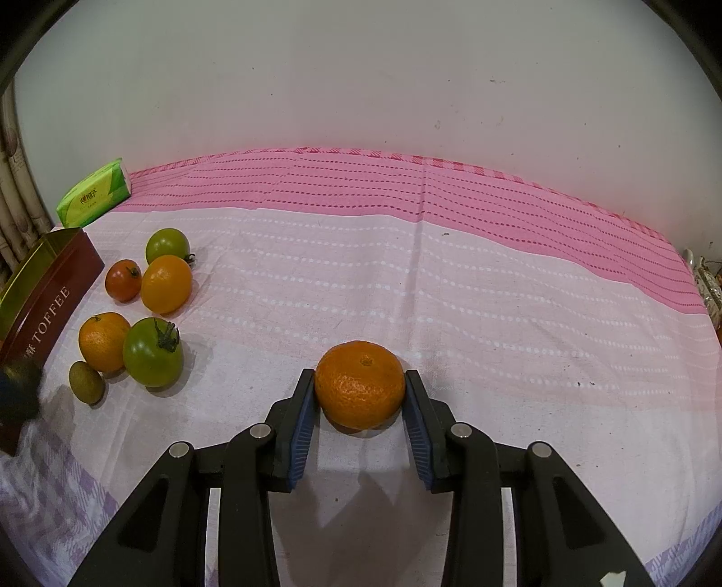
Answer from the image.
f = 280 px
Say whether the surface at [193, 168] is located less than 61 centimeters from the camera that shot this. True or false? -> True.
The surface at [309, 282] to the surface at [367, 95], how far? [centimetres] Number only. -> 25.3
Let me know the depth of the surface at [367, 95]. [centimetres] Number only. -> 25.9
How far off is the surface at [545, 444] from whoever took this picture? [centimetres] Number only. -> 6.4
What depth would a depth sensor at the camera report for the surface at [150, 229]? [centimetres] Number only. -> 22.4
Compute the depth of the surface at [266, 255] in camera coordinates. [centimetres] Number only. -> 18.8
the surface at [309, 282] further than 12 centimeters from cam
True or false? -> True.
